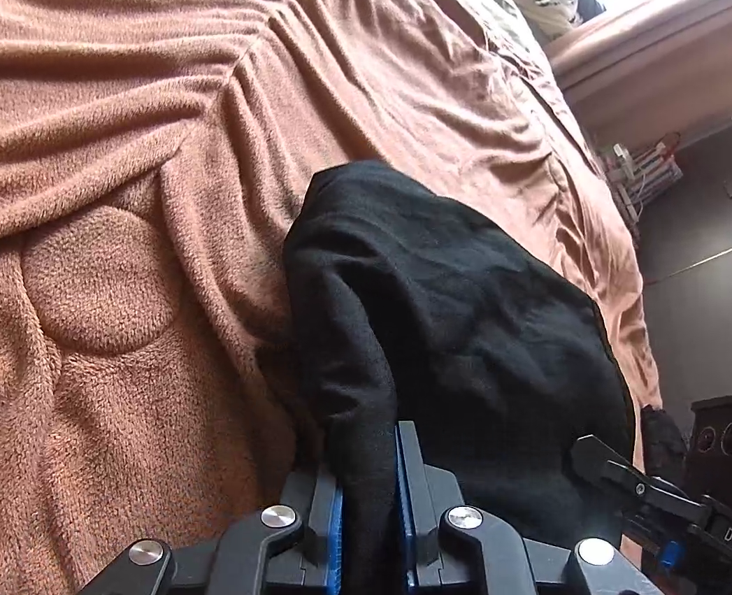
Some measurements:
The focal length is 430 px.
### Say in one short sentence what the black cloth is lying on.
The black cloth is lying on a brownish-pink fleece blanket.

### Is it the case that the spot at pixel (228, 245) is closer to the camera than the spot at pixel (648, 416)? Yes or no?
yes

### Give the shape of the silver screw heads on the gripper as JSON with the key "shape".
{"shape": "round"}

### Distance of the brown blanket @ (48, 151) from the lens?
about 106 mm

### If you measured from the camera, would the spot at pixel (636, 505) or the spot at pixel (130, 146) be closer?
the spot at pixel (130, 146)

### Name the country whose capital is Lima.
Peru

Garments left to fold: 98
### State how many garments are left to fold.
98 garments

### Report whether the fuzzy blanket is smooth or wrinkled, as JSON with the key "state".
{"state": "wrinkled"}

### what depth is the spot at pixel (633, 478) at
about 156 mm

